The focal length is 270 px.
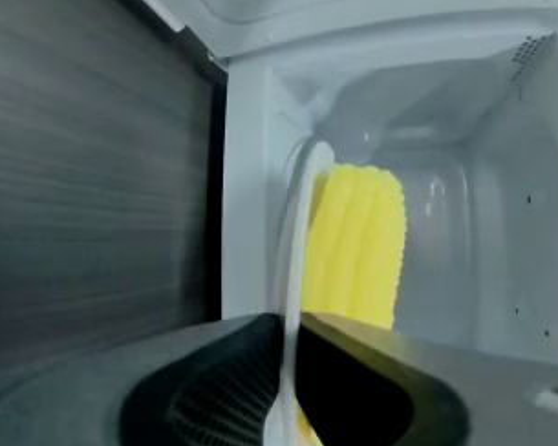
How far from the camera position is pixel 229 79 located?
16.2cm

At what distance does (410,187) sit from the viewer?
357 mm

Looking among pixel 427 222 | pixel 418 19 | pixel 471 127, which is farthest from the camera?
pixel 427 222

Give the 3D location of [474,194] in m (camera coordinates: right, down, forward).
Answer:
(0.251, -0.031, 0.307)

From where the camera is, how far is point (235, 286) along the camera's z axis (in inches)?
6.30

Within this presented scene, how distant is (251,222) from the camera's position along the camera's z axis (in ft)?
0.519

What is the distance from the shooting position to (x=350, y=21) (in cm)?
12.0

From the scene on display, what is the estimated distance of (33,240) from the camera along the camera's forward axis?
8.3cm

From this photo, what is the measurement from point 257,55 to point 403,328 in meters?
0.377

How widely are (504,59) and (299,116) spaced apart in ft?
0.496

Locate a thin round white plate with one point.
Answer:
[300, 253]

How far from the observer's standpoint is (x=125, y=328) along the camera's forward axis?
121 millimetres

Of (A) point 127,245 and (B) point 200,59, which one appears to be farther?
(B) point 200,59

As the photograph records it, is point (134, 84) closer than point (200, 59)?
Yes

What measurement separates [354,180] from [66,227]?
124mm

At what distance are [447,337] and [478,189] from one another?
0.202m

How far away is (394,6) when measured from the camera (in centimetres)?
10.7

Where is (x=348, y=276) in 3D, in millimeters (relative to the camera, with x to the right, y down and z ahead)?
(31, 25, 123)
